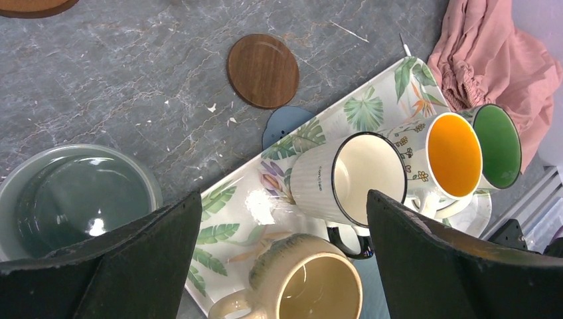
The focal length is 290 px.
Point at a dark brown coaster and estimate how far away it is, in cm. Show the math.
Location: (263, 70)
Edge pixels: (262, 34), (262, 107)
Apparent size = 107 - 34 = 73 px
Real size ≈ 8.8 cm
Depth = focal length · real size / apparent size = 290 · 8.8 / 73 = 35.0 cm
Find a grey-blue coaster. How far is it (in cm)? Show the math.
Location: (290, 116)
Edge pixels: (274, 111), (288, 132)
Apparent size = √((288 - 274)² + (132 - 111)²) = 25 px
Real size ≈ 3.0 cm
Depth = focal length · real size / apparent size = 290 · 3.0 / 25 = 34.8 cm
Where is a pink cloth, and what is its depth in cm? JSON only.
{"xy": [493, 66], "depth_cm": 47.5}
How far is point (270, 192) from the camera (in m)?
0.326
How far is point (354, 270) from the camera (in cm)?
25.4
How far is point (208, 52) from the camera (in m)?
0.316
